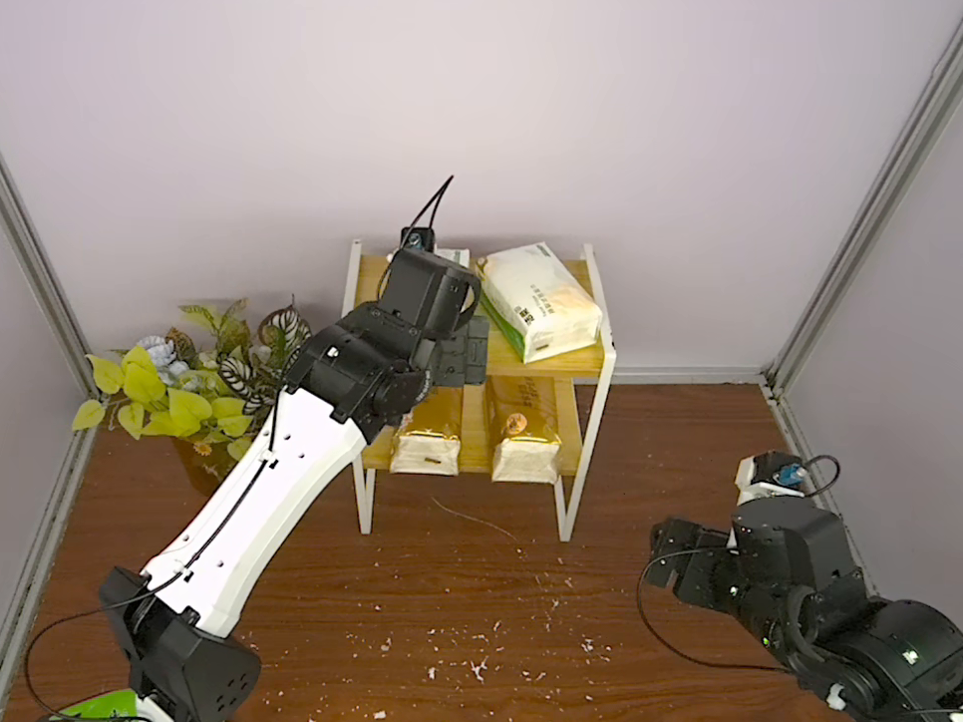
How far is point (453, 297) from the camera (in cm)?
57.7
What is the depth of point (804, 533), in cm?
48.3
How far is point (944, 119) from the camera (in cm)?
88.6
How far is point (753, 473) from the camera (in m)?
0.631
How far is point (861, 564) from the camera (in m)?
1.059
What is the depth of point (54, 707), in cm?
87.8
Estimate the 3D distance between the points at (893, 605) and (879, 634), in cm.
3.7
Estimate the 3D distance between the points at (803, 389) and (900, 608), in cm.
85.9
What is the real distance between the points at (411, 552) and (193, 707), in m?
0.544
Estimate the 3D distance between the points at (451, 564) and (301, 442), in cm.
54.3
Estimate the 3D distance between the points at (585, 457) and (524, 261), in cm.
24.6
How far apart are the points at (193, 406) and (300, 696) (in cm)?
38.1
